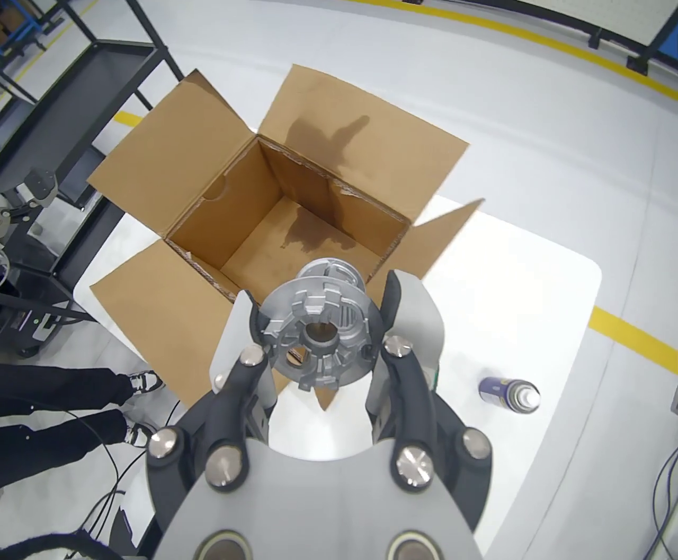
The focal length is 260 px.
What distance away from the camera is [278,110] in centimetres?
39.1

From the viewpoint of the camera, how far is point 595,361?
2.974 feet

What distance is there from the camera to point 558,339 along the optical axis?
408mm

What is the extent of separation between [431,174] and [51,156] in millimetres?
909

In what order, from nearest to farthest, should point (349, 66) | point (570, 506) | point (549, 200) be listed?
1. point (570, 506)
2. point (549, 200)
3. point (349, 66)

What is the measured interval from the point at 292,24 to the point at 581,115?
6.670 ft

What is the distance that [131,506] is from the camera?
26.99 inches

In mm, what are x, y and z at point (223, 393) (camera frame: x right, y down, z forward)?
(-31, 35, 74)

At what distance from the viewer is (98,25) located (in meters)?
2.016

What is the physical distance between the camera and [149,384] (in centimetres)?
108.7

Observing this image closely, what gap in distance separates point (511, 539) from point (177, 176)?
1.411 metres

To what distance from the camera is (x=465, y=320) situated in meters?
0.443

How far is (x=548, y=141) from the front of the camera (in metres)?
1.257

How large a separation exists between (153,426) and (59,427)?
0.378m

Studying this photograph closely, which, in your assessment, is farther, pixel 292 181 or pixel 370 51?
pixel 370 51

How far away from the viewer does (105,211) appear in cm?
101.5

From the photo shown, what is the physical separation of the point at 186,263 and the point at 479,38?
2.290 metres

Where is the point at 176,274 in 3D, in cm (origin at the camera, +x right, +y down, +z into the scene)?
(-22.0, 0.2, 36.2)

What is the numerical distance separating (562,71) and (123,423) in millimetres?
2945

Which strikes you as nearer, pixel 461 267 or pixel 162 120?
pixel 162 120

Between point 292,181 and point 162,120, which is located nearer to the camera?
point 162,120

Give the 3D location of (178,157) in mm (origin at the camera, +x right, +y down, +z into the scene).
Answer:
(-232, -179, 383)

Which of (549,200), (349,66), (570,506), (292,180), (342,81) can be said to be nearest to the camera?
(342,81)
